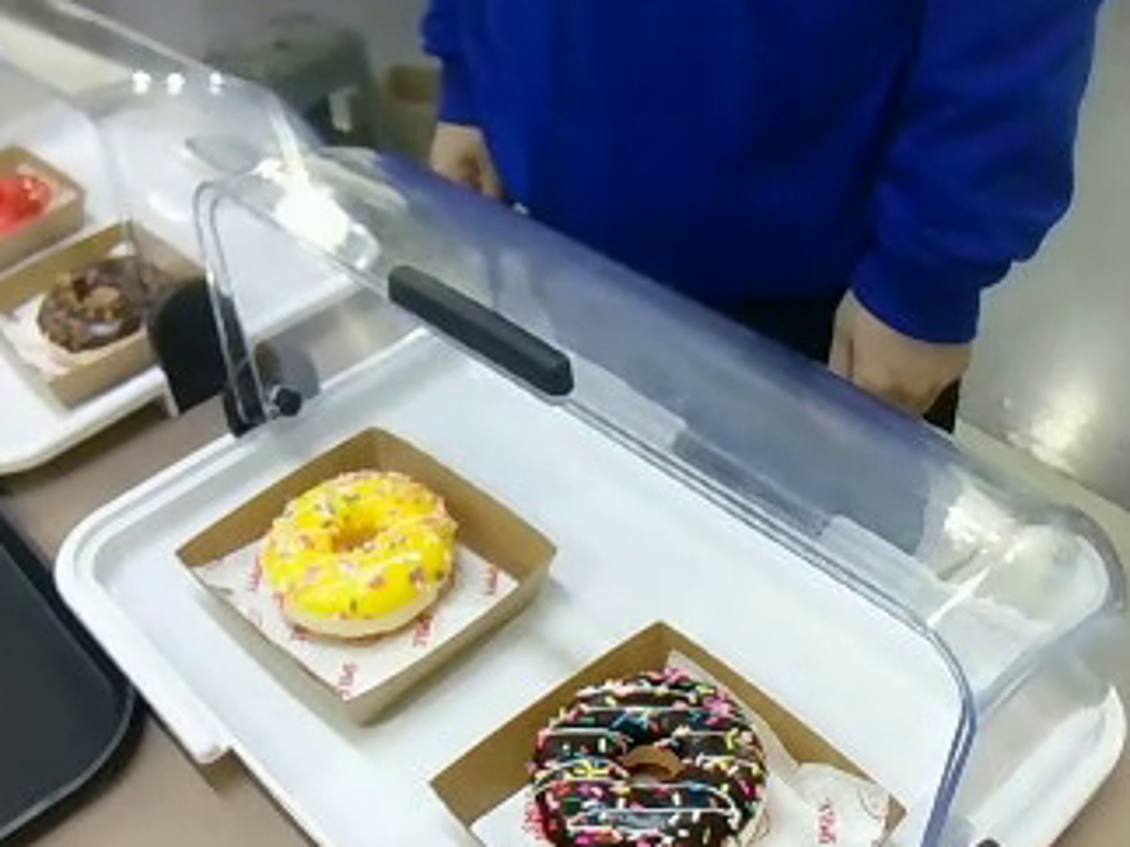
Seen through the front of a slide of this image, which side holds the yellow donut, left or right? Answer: Left
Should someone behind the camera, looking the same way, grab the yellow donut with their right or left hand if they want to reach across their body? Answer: Right
